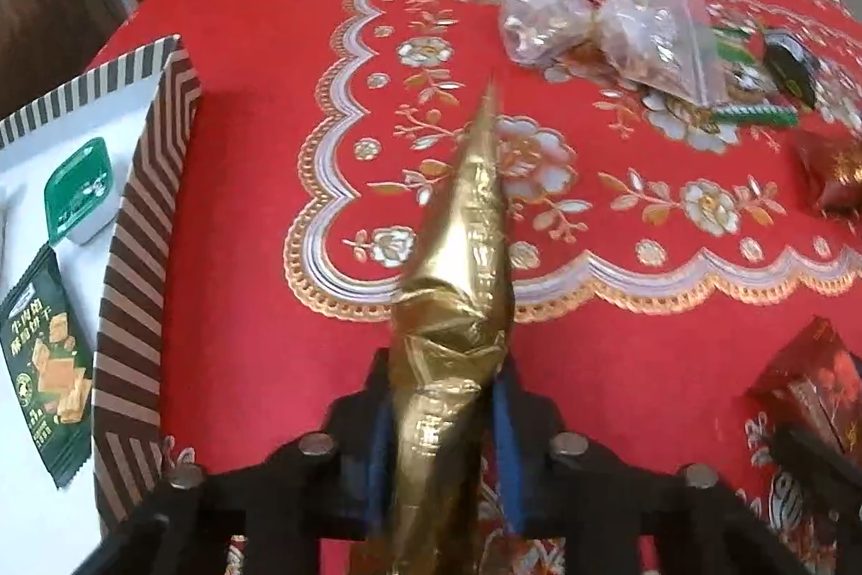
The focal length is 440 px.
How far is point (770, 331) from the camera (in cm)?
13.0
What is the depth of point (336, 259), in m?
0.148
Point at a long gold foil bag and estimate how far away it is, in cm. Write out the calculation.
Pixel: (453, 309)
Opposite edges: (389, 378), (489, 395)
Span in pixels = √((489 − 389)² + (395 − 378)²) = 101 px
Actual span ≈ 2.4 cm
Distance from the camera = focal length × actual span ÷ span in pixels = 440 × 2.4 ÷ 101 = 10.5 cm
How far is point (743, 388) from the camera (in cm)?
12.0
